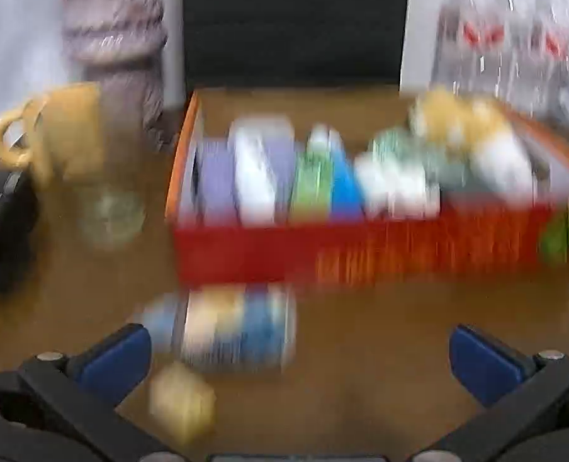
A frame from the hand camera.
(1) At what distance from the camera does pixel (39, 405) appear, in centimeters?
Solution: 8.0 cm.
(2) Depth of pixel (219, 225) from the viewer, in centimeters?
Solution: It's roughly 27.1 cm from the lens.
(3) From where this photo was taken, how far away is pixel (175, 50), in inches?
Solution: Estimated at 22.7 in.
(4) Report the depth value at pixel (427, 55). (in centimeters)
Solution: It's 61.7 cm away.
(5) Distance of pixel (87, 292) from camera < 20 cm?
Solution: no
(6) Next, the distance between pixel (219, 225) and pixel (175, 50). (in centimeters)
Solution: Roughly 39.9 cm in a straight line.
